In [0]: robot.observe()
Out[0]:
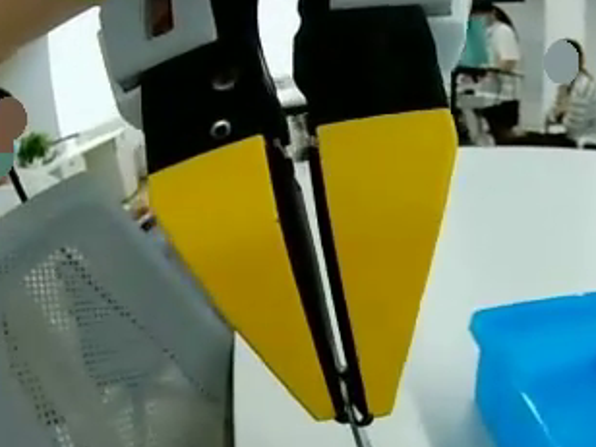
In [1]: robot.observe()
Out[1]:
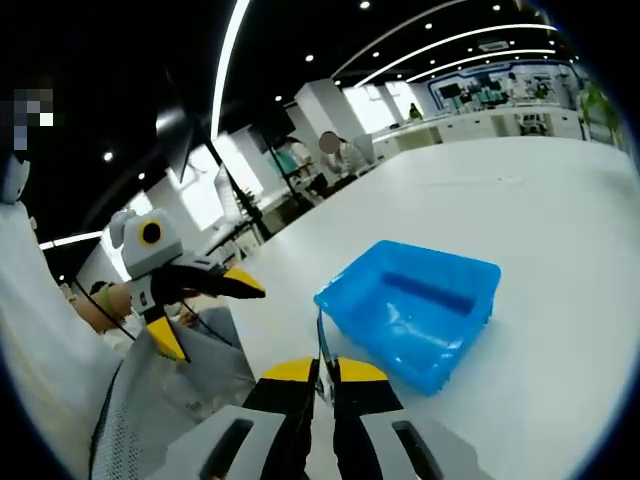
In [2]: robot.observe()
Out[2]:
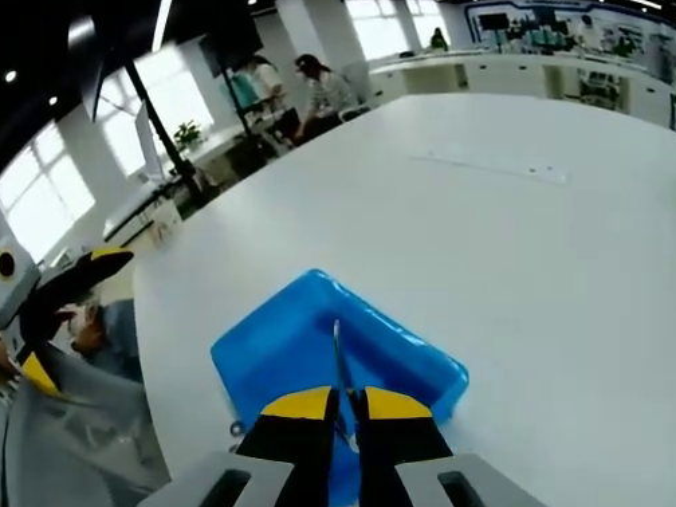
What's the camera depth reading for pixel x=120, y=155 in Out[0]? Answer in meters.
3.792 meters.
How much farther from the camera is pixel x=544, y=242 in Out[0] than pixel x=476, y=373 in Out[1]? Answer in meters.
0.228 meters.
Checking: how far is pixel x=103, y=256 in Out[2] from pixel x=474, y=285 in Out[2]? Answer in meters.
0.344 meters.
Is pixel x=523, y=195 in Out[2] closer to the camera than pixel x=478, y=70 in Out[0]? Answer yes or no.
Yes.
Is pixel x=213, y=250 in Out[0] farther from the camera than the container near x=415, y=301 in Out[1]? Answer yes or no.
No.
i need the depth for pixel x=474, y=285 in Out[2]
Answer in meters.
0.243 meters.
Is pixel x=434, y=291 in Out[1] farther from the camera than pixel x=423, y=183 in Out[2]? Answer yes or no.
No.
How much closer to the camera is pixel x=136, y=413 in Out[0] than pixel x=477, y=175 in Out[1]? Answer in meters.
0.208 meters.
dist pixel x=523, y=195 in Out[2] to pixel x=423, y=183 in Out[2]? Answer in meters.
0.158 meters.
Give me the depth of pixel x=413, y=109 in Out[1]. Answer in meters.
4.413 meters.
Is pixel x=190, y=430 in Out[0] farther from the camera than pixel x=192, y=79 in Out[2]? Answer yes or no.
No.
